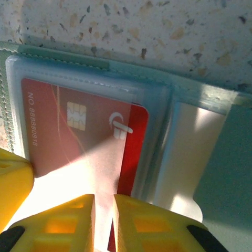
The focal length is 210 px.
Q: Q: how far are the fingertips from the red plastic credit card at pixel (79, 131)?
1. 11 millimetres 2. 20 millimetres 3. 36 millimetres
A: 3
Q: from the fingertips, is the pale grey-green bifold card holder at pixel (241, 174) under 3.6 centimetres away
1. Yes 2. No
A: 2
